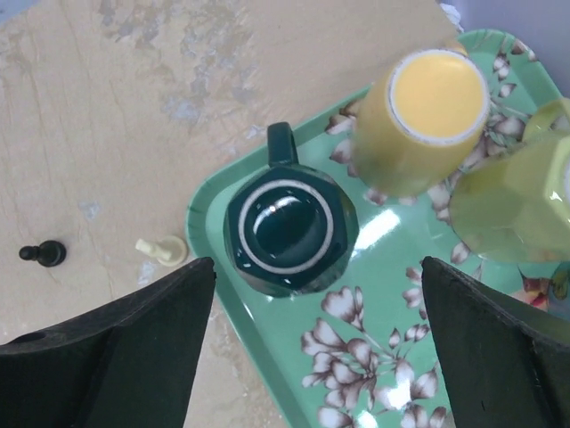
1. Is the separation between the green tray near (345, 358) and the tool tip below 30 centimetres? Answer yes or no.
yes
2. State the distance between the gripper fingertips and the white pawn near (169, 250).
From the fingertips, the distance to the white pawn near (169, 250) comes to 16.6 centimetres.
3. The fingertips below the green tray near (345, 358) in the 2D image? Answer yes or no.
No.
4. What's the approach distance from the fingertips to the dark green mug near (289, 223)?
Moving straight along its axis, the tool tip reaches the level of the dark green mug near (289, 223) after 4.7 centimetres.
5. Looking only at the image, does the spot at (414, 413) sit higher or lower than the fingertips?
In the image, the spot at (414, 413) appears lower than the fingertips.
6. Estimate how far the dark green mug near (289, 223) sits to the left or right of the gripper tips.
Lining my fingers up with the dark green mug near (289, 223) takes a sideways move of 1.3 centimetres to the left.
